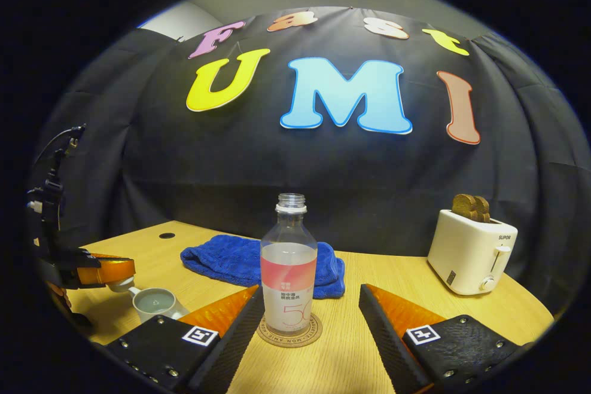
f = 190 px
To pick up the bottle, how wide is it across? 5.2 cm.
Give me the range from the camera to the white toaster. 22.8 cm.
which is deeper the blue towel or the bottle The blue towel.
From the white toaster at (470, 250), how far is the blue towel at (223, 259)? 45.5 cm.
